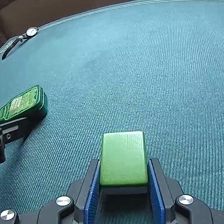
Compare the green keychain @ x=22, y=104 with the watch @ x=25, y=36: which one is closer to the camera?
the green keychain
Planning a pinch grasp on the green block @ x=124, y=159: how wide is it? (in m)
0.029 metres
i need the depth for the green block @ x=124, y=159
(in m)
0.115 metres
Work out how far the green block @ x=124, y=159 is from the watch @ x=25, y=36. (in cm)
47.5 centimetres
